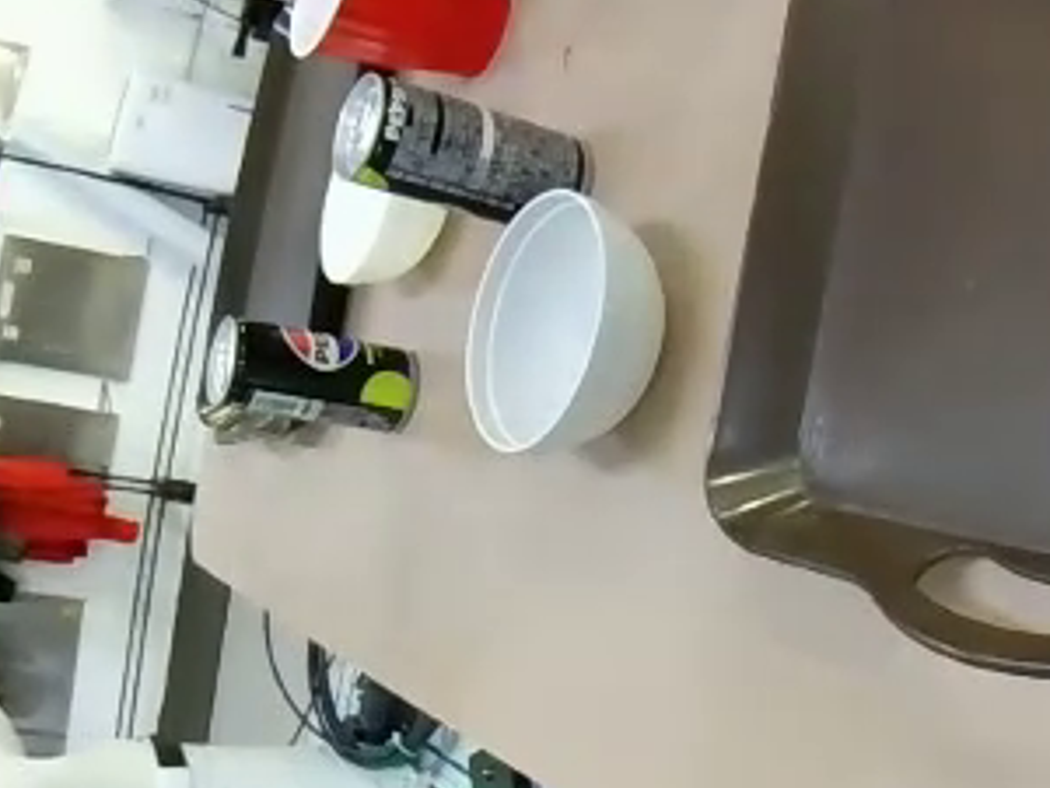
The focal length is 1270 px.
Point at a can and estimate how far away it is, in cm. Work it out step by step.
Pixel: (414, 141)
Opposite edges: (447, 203), (478, 106)
Apparent size = √((478 - 447)² + (203 - 106)²) = 102 px
True size ≈ 4.8 cm
Distance from the camera = focal length × true size / apparent size = 1270 × 4.8 / 102 = 59.8 cm
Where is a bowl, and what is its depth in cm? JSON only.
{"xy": [376, 236], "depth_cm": 74.1}
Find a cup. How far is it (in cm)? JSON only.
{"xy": [383, 1], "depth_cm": 65.7}
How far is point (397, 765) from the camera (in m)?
1.005
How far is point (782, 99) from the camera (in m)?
0.434
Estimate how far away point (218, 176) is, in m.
3.905
